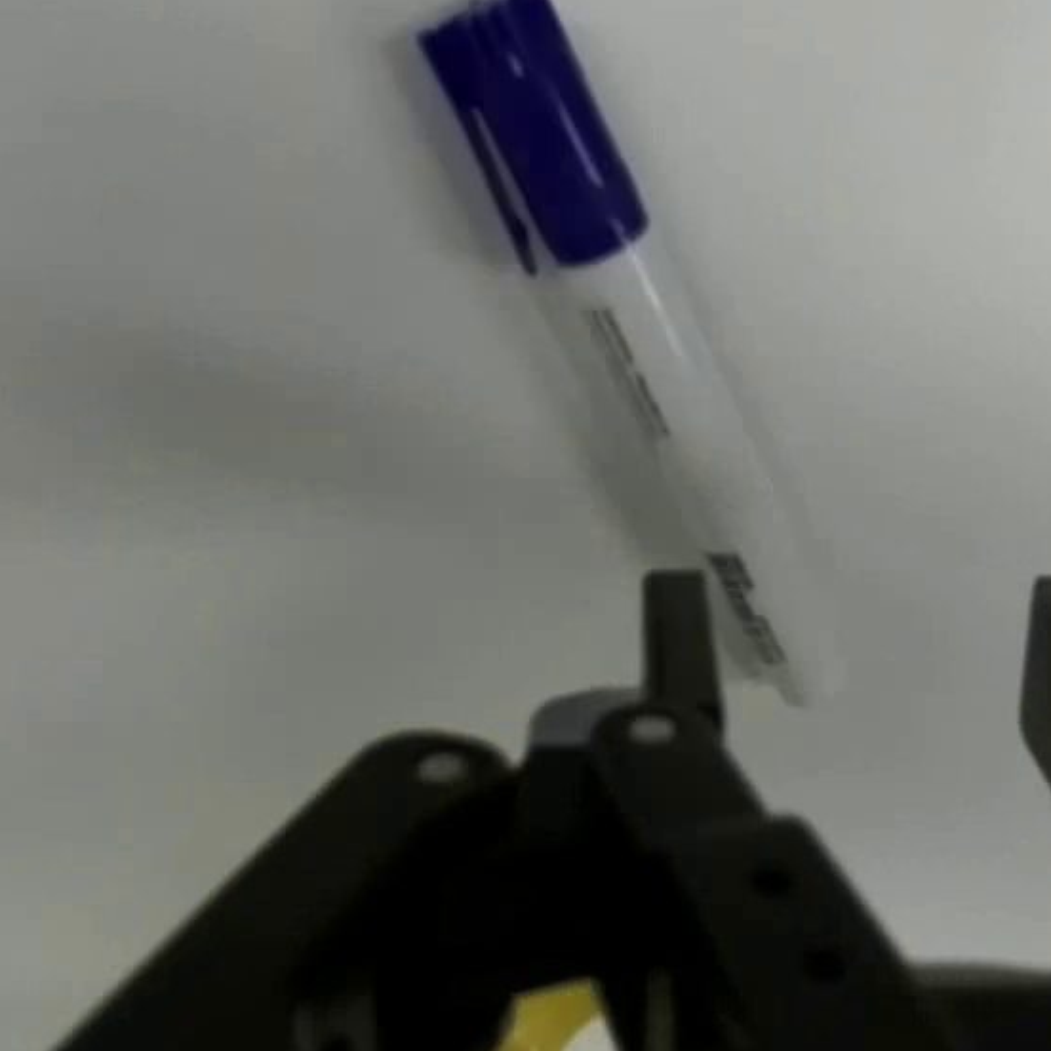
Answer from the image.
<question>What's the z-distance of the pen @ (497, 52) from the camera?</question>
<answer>roughly 19.4 centimetres</answer>
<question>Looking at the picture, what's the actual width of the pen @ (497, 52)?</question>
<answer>roughly 1.8 centimetres</answer>
